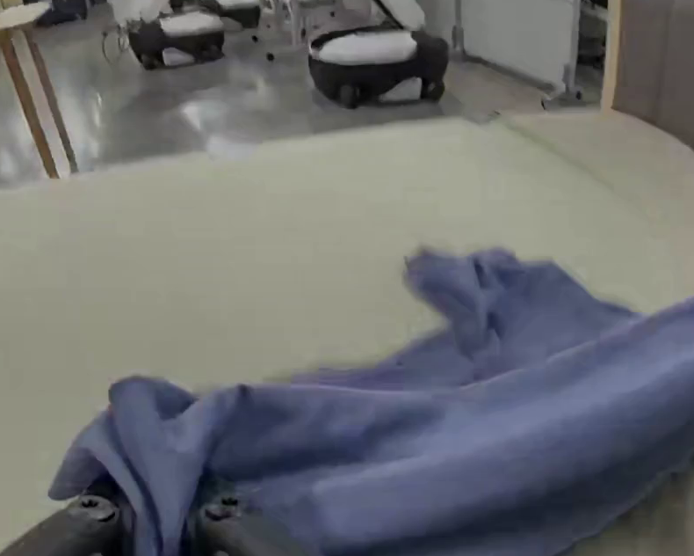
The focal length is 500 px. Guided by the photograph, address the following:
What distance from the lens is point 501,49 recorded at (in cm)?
301.1

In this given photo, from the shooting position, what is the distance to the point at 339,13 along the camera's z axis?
189.05 inches

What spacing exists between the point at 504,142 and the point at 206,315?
2.459 feet

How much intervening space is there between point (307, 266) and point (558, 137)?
70.1 centimetres

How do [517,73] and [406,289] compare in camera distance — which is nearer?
[406,289]

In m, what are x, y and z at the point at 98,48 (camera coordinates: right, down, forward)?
(-2.353, -2.365, 4.247)

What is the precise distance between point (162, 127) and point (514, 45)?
2.21 m

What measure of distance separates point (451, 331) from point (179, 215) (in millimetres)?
443

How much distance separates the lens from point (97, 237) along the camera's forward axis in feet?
2.24

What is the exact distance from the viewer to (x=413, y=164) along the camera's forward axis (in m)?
0.91

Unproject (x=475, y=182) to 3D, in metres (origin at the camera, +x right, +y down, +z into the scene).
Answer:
(0.229, -0.157, 0.860)

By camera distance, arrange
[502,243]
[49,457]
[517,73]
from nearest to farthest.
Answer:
[49,457], [502,243], [517,73]

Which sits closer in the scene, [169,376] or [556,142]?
[169,376]

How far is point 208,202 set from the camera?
0.78 m

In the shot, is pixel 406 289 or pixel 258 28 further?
pixel 258 28

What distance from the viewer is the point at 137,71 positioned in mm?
3392

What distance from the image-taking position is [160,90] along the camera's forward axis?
2951 mm

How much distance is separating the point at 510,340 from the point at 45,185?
0.85 meters

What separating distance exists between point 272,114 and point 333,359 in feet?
7.21

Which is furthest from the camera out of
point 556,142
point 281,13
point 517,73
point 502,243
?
point 281,13

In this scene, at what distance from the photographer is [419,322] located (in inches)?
22.40

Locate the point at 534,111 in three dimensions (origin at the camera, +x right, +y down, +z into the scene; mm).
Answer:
(1061, -843, 2566)

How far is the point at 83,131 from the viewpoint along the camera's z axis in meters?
2.40
